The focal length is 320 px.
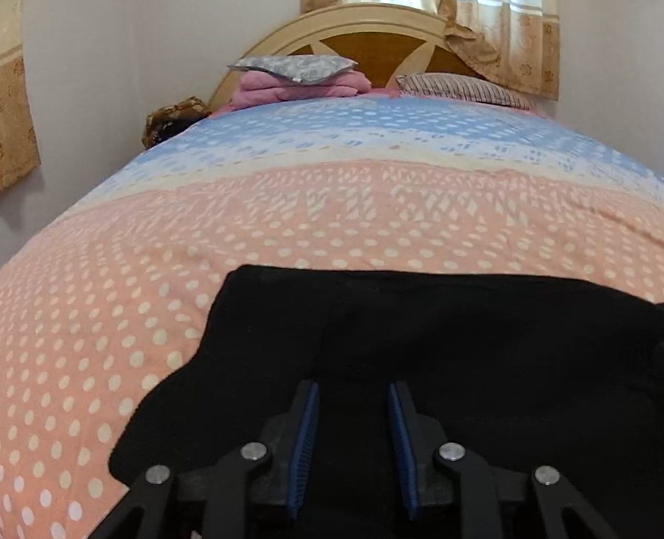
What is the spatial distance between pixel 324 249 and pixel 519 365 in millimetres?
147

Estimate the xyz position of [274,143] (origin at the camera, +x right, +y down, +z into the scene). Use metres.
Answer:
(-0.097, -0.213, 0.507)

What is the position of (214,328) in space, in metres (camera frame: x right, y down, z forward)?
(-0.053, 0.025, 0.135)

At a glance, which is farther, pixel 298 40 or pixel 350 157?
pixel 298 40

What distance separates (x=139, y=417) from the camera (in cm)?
10.1

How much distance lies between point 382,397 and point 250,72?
146.9 centimetres

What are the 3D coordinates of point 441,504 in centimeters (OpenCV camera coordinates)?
(2.4, 5.1, 5.4)

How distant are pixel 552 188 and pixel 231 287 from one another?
0.368m

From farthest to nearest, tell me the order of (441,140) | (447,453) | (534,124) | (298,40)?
1. (298,40)
2. (534,124)
3. (441,140)
4. (447,453)

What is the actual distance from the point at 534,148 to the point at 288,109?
0.766m

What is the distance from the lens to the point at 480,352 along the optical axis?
0.393 ft

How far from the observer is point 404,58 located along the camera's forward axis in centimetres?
145.5

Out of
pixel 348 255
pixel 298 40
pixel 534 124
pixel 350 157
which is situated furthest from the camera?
pixel 298 40

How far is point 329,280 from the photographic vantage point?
0.517ft

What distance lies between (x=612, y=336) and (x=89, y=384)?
0.941 feet

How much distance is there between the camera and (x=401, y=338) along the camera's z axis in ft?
0.412

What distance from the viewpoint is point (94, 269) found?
229 millimetres

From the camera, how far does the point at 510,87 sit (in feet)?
4.710

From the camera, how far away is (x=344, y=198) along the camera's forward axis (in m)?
0.296

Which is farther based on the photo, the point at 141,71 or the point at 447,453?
the point at 141,71

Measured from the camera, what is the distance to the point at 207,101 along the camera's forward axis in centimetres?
163.1

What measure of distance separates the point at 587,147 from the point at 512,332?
0.906 m

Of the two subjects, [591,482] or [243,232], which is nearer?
[591,482]
